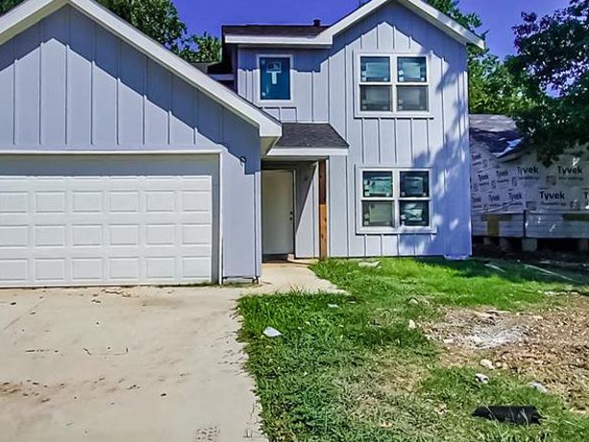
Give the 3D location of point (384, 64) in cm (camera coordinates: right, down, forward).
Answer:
(210, -370, 1183)

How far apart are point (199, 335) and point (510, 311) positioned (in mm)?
4053

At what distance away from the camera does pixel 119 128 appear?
7711mm

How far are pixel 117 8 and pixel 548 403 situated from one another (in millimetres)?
21724

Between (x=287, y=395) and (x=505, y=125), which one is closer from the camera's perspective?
(x=287, y=395)

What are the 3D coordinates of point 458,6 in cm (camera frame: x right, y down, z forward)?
(1016, -1344, 3148)

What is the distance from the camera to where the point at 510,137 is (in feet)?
52.1

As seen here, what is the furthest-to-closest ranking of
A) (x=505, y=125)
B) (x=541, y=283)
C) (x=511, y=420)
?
(x=505, y=125)
(x=541, y=283)
(x=511, y=420)

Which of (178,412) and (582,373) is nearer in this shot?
(178,412)

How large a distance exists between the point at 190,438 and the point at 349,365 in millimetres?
1635

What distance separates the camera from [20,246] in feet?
24.7

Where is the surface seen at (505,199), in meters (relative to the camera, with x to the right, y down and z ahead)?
(6.00, -0.65, 14.88)

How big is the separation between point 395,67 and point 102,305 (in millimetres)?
8653

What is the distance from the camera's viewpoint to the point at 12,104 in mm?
7410

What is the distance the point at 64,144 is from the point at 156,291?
2.75 metres

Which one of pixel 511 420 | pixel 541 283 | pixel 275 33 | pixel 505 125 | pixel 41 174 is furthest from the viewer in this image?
pixel 505 125

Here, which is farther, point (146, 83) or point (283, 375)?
point (146, 83)

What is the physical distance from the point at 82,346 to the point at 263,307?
7.25ft

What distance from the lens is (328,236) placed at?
11.5 metres

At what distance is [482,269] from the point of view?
10401 mm

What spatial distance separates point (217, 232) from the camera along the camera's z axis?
807 cm

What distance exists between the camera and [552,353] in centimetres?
489

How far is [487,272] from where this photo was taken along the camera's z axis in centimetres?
1007
